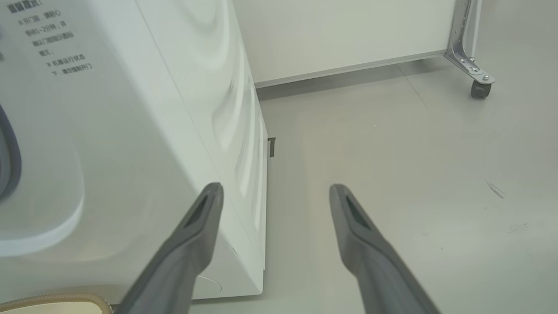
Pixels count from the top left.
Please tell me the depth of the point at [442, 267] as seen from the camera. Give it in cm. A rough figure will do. The point at [442, 267] sits about 44 cm away.
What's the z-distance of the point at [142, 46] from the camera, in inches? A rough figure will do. Close to 7 in.
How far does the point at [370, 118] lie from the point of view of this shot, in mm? 743 mm, roughly.
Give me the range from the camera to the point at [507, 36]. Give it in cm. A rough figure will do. Roughly 94 cm from the viewpoint.
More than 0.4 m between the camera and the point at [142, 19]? No
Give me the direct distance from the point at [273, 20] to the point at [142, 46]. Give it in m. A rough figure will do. About 0.58 m.
